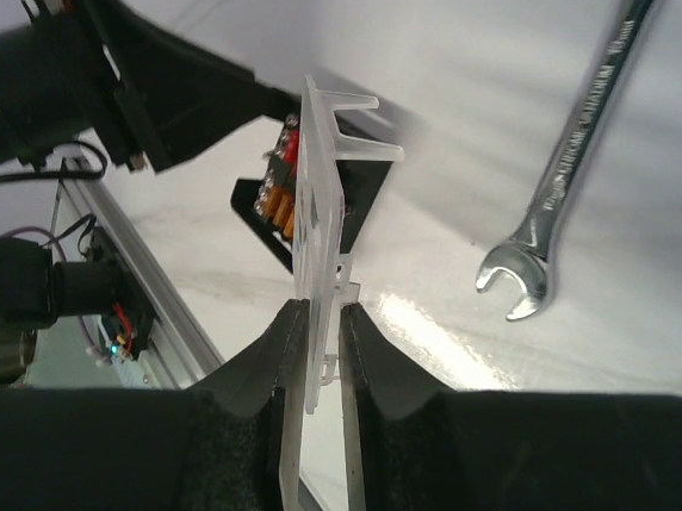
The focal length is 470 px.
Prompt: Checking: how far is the spot at pixel (402, 134) from my camera right now?
[A] 5.4 inches
[B] 10.0 inches
[C] 18.4 inches
Response: B

Prompt: How far back from the lens is the spot at pixel (357, 13)?
[A] 11.0 inches
[B] 17.3 inches
Response: A

Prompt: What depth would a depth sensor at the camera report for the spot at pixel (564, 218)?
[A] 0.8 inches
[B] 3.6 inches
[C] 7.6 inches
[D] 1.7 inches
Response: C

Prompt: Which is closer to the camera if you compare the spot at pixel (441, 112) and the spot at pixel (178, 344)?
[A] the spot at pixel (178, 344)
[B] the spot at pixel (441, 112)
Response: B

Prompt: Which is at less depth: the spot at pixel (130, 336) or the spot at pixel (4, 126)?
[A] the spot at pixel (130, 336)
[B] the spot at pixel (4, 126)
Response: B

Prompt: Taking depth into account, what's the distance between the spot at pixel (441, 112) and the spot at pixel (402, 134)?
[A] 1.0 inches
[B] 1.5 inches
Response: A

